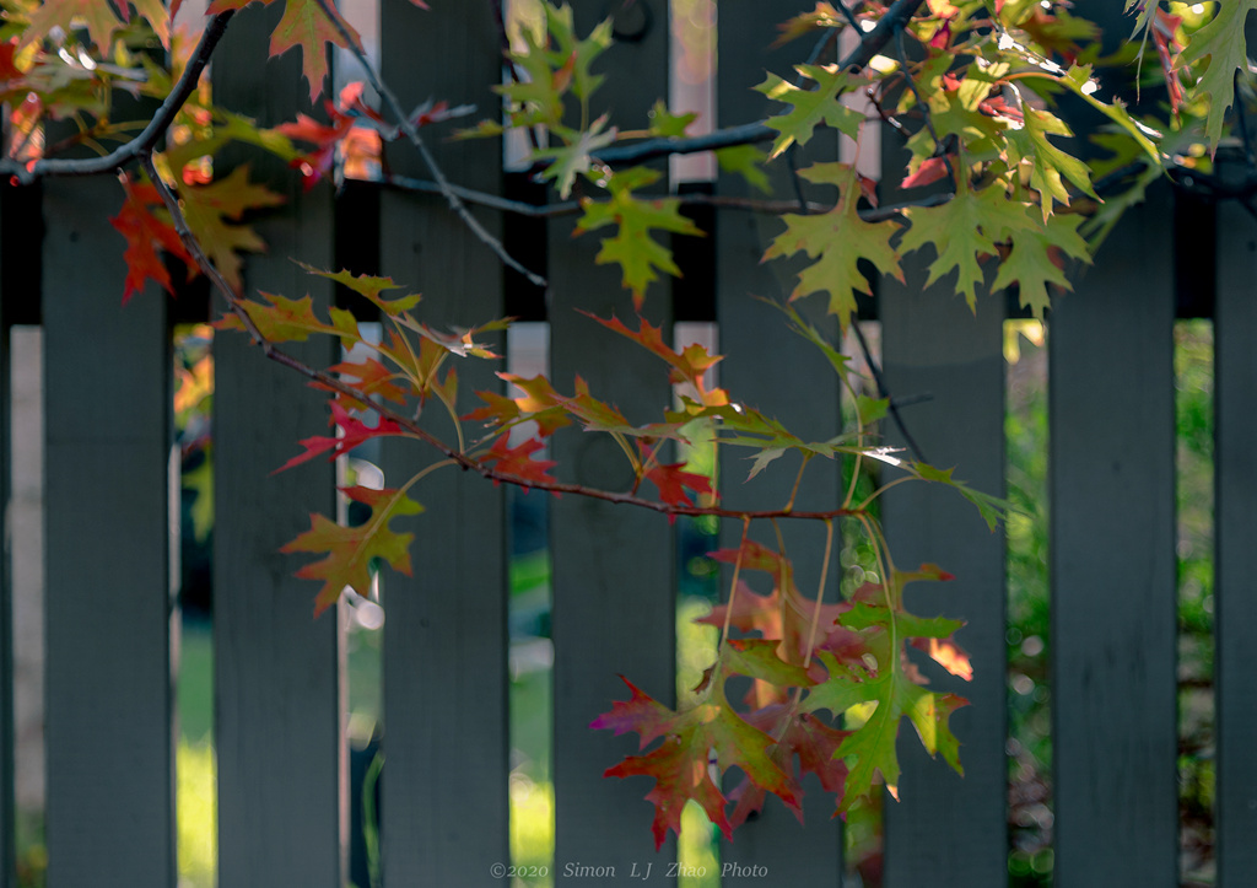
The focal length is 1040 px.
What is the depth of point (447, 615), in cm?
81.7
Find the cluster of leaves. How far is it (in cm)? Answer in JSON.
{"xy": [794, 698], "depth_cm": 62.7}
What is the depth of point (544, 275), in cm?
83.5
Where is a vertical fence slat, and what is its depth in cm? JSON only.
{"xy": [103, 555], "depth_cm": 81.6}
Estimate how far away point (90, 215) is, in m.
0.818
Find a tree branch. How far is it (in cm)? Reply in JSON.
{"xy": [409, 423], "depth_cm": 58.2}
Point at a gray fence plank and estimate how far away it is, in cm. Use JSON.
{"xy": [1113, 565], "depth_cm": 82.9}
